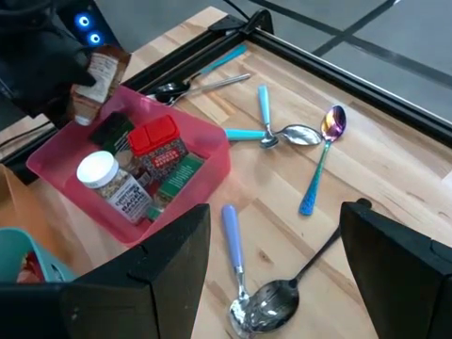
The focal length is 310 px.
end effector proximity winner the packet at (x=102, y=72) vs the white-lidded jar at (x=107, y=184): the white-lidded jar
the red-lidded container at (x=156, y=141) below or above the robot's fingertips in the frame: above
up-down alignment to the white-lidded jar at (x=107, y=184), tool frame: down by 0.08 m
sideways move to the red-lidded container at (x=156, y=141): left by 0.13 m
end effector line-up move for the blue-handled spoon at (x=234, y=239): left by 0.03 m; down by 0.16 m
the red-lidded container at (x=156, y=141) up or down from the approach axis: down
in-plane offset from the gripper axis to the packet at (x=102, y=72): left by 0.20 m; up by 0.03 m
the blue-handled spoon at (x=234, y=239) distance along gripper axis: 0.23 m
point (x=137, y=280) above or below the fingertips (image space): below
